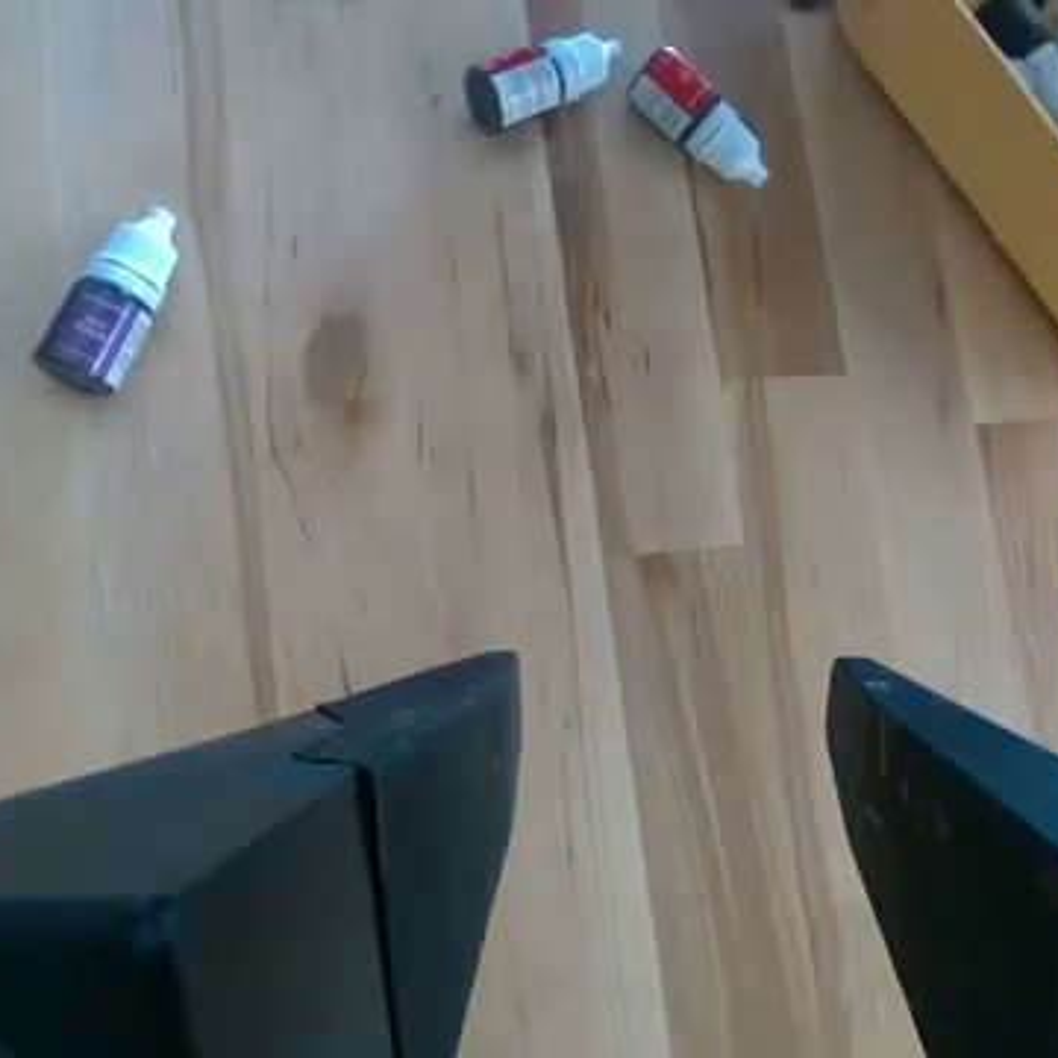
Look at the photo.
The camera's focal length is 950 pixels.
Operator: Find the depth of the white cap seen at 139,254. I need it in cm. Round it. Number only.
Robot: 23
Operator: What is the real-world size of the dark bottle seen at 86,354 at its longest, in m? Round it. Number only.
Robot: 0.05
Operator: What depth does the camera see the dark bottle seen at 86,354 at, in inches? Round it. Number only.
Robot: 9
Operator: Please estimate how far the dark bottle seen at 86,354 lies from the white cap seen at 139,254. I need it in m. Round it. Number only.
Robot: 0.03
